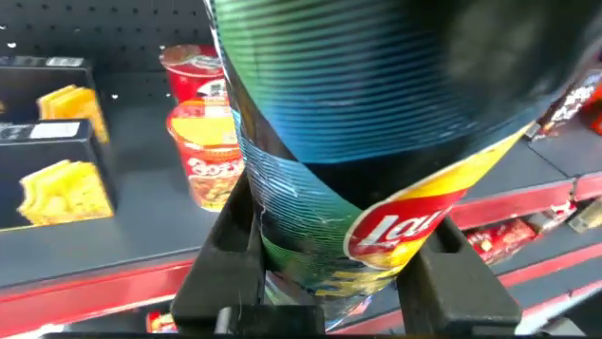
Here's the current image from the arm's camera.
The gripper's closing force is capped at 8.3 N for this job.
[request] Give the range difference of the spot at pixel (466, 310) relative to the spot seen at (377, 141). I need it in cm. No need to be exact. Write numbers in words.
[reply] two centimetres
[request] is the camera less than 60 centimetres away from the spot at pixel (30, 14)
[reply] yes
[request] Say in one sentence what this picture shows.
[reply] A dark gripper holds a shiny snack package with a red and yellow logo in front of shelves of packaged food.
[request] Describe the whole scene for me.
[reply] A shiny green, blue and black snack package fills the middle of the view, between the dark fingers of a gripper. Behind it are dark shelves with red front edges, holding dark boxes with pictures of yellow-orange snacks and red cups on the left. More packaged items are on the shelves to the right, and a dark perforated panel is at the back.
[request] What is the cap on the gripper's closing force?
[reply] The closing force is capped at 8.3 N.
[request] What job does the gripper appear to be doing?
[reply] Handling a snack package at store shelves
